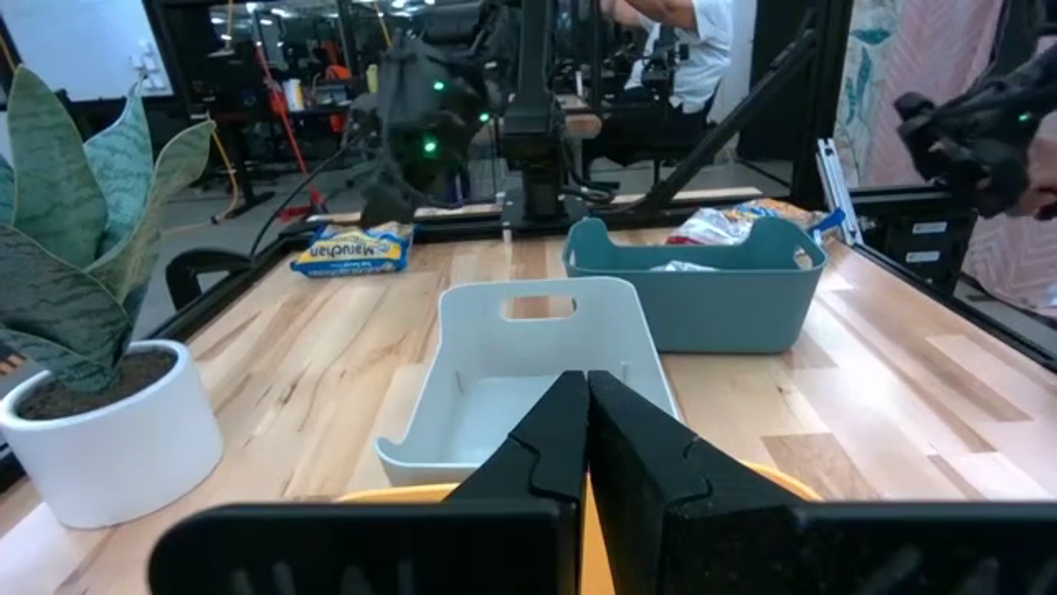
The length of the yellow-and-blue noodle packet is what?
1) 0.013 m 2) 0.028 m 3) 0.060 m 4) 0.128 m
4)
